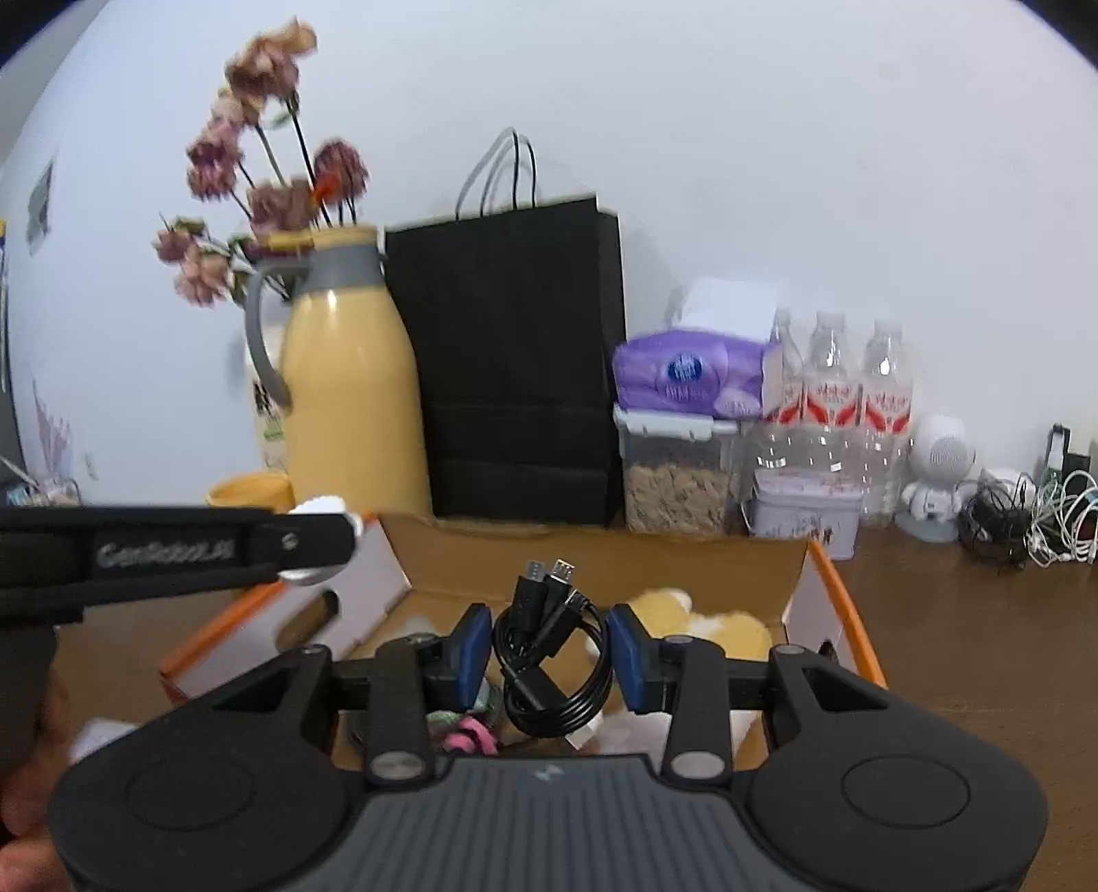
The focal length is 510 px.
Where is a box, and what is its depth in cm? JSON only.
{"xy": [680, 462], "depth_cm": 45.0}
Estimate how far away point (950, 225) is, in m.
0.381
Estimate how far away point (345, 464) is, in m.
0.426
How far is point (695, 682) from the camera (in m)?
0.080
